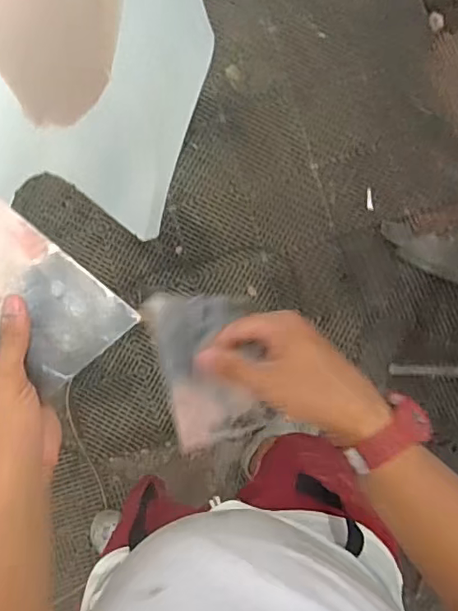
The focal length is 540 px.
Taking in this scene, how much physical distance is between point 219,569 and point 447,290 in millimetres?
1298

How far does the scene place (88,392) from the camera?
4.709 feet

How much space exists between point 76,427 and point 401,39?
4.533 feet

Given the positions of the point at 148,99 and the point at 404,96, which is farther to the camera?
the point at 404,96

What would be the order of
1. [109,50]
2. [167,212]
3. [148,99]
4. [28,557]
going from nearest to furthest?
1. [28,557]
2. [109,50]
3. [148,99]
4. [167,212]

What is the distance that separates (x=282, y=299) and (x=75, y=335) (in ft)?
3.573

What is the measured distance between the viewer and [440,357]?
151.1 cm

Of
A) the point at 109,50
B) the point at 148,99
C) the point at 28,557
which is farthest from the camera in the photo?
the point at 148,99

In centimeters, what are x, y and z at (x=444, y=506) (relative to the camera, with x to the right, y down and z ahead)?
(15.3, 14.6, 39.1)

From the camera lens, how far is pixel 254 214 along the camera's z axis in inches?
59.27

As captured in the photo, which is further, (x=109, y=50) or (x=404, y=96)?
(x=404, y=96)

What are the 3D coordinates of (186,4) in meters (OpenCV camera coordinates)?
(-0.073, -0.483, 0.909)

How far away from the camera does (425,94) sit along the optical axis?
61.33 inches

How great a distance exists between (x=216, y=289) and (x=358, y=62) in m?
0.735

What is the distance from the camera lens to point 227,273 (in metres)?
1.492

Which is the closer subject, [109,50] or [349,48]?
[109,50]

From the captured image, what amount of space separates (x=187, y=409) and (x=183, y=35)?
701 mm

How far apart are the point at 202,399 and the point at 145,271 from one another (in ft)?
3.362

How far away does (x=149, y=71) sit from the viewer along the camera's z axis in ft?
2.893

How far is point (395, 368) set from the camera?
1.459 m

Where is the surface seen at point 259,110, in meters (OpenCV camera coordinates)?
(0.079, -0.531, 1.547)

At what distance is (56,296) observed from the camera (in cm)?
41.5

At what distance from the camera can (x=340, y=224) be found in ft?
5.073
